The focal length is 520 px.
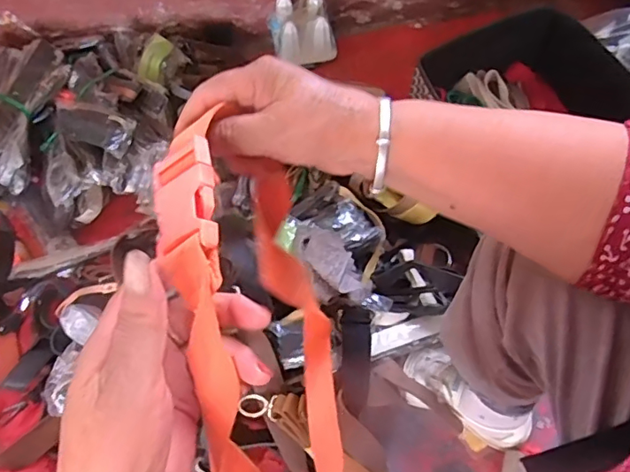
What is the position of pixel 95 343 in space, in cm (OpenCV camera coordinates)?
(-9.9, 4.8, 23.5)

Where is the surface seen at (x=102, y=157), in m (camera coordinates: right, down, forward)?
(-0.354, -0.131, 0.851)

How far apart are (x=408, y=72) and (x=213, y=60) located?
409 mm

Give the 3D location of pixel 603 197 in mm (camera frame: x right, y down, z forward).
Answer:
(166, -22, 298)

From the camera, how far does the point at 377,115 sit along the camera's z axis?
0.303 m

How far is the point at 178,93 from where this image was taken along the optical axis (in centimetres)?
96.3

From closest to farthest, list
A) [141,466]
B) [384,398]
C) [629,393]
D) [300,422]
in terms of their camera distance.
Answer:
[141,466]
[629,393]
[300,422]
[384,398]

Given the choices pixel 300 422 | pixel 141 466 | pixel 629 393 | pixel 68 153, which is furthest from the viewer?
pixel 68 153

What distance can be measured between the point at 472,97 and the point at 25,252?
0.823 meters

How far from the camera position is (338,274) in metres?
0.659

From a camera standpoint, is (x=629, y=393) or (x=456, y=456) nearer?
(x=629, y=393)

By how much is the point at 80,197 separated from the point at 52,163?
0.072 m

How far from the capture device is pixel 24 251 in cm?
86.6

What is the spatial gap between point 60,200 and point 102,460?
0.713 meters

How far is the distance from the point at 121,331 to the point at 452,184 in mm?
204

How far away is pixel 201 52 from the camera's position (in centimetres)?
102.8

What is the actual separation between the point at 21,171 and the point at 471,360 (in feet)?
2.461

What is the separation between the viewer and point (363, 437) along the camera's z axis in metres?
0.672

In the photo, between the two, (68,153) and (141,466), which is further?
(68,153)

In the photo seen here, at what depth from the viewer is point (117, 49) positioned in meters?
0.979

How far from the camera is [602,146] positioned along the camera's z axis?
0.995 feet

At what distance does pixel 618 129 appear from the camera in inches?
12.30

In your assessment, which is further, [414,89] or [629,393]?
[414,89]
